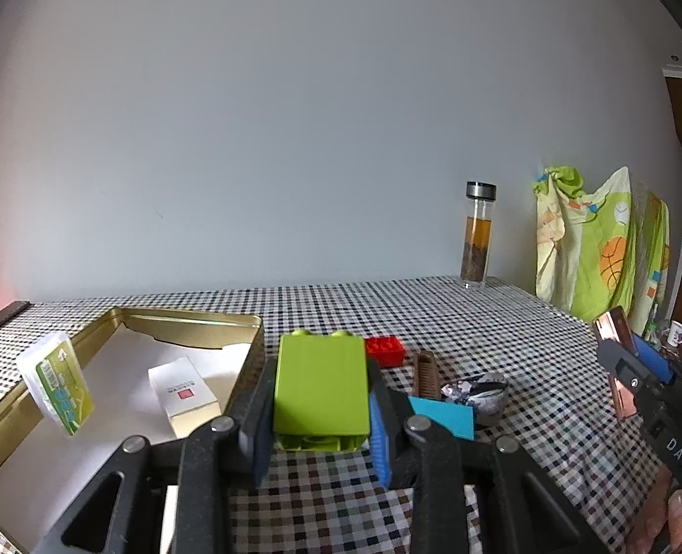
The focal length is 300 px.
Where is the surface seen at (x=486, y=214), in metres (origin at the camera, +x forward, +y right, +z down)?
(0.535, 0.291, -0.126)

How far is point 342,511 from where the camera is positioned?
140 millimetres

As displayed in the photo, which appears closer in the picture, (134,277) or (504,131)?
(134,277)

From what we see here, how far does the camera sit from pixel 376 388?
94mm

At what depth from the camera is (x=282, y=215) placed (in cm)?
50.2

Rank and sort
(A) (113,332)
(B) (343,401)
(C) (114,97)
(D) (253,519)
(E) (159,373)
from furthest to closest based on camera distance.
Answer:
(C) (114,97) → (A) (113,332) → (E) (159,373) → (D) (253,519) → (B) (343,401)

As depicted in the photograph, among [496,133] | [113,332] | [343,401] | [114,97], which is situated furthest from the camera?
[496,133]

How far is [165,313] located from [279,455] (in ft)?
0.670

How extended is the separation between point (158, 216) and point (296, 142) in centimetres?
27.3

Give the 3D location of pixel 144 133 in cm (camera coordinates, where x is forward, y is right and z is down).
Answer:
(38.9, -33.5, -25.8)

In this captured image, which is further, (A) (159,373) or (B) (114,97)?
(B) (114,97)

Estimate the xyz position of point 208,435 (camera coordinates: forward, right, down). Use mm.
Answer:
(67, -36, 44)

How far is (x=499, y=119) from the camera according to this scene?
22.01 inches

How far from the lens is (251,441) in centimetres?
6.8

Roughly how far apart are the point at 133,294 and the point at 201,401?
1.318ft

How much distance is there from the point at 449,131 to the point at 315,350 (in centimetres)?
59.3

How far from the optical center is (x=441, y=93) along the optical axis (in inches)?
19.98

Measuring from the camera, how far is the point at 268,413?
0.084 metres

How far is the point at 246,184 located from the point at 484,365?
0.448m

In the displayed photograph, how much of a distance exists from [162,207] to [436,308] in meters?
0.496

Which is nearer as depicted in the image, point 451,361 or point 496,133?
point 451,361

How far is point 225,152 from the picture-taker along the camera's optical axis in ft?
1.456

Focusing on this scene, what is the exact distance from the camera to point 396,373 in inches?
11.48
